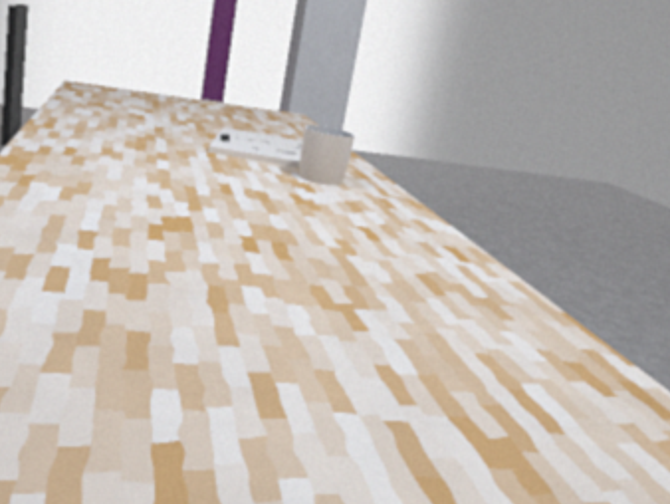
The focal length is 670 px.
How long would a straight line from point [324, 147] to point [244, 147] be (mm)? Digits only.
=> 176
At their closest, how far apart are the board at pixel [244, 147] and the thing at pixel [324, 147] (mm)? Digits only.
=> 21
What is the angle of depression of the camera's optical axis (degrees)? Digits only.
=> 19
